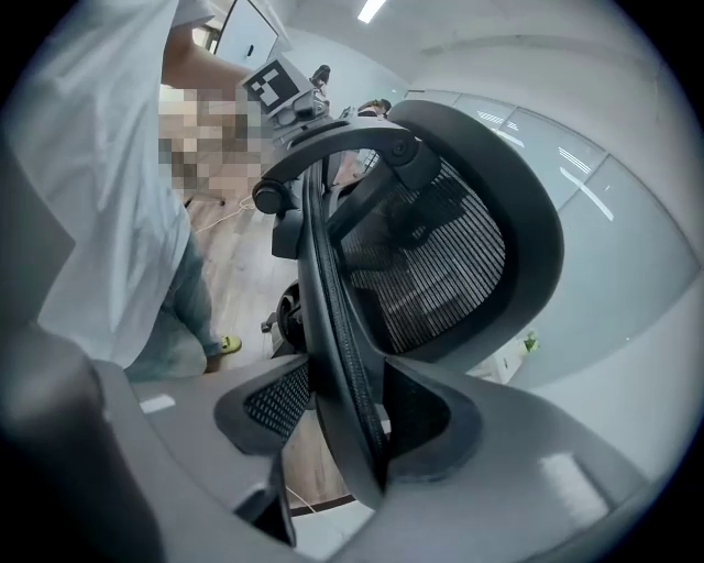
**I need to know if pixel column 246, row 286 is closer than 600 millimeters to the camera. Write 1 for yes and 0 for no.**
0

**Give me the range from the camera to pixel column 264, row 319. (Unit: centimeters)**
117.3

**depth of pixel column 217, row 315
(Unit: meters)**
1.019

